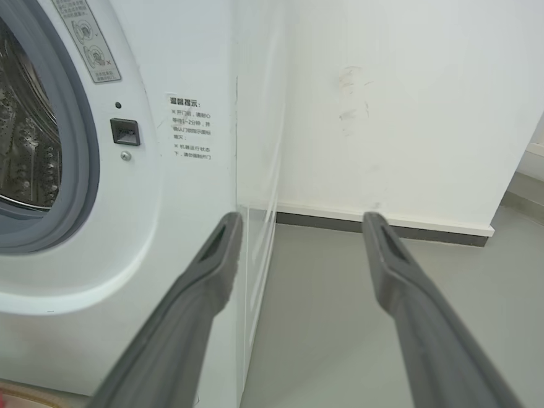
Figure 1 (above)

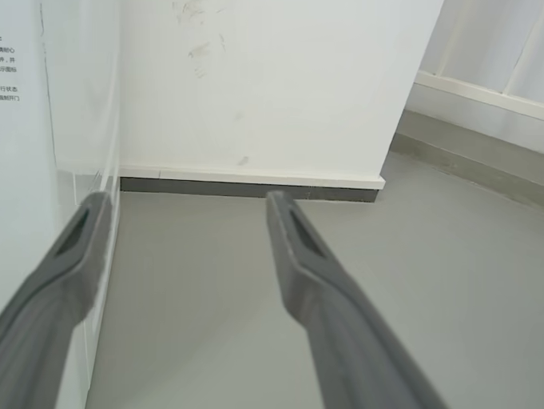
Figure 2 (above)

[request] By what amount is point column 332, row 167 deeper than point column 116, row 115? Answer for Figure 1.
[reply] 623 mm
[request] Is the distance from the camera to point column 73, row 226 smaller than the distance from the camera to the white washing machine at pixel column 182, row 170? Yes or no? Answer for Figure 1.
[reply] no
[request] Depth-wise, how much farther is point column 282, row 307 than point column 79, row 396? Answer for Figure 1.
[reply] 207 mm
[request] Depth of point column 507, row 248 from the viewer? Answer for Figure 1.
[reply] 924 mm
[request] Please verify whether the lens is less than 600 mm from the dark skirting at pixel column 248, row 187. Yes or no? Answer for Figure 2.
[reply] no
